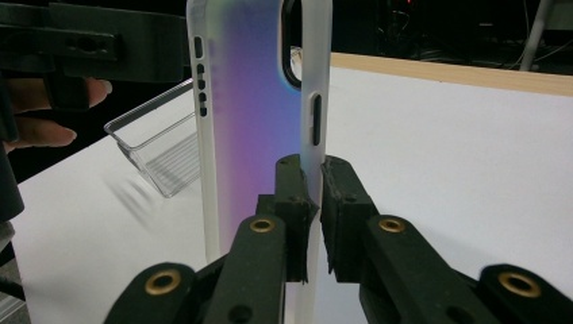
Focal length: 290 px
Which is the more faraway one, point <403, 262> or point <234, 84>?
point <234, 84>

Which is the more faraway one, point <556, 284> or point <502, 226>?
point <502, 226>

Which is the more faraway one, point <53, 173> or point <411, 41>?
point <411, 41>

